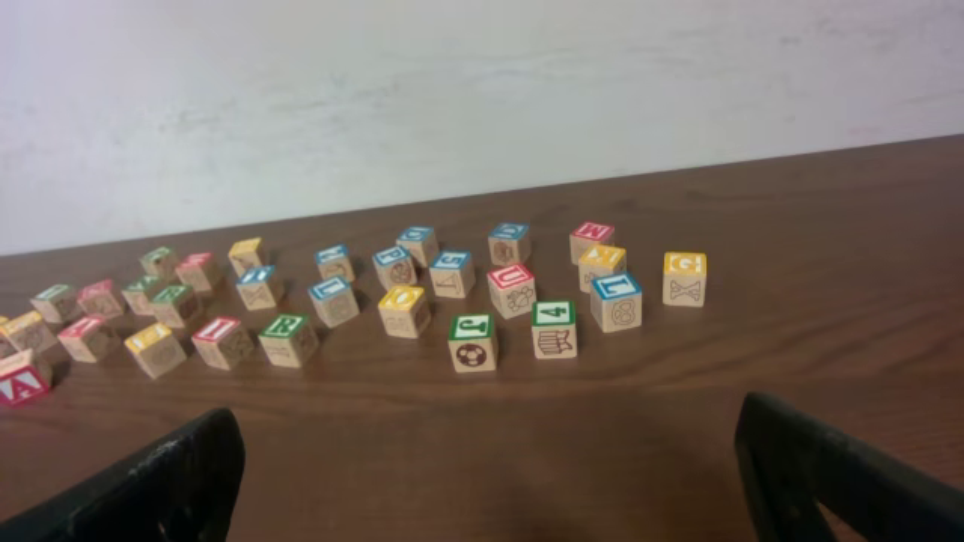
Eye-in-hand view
**If you stood behind the lens, would the yellow-faced cube at column 684, row 264 be on your right compared to the blue-lettered cube at column 454, row 271?**
Yes

**In a frame centered on the yellow-faced cube at column 684, row 264 with image x pointing right, is the x coordinate of the blue-lettered cube at column 454, row 271 positive or negative?**
Negative

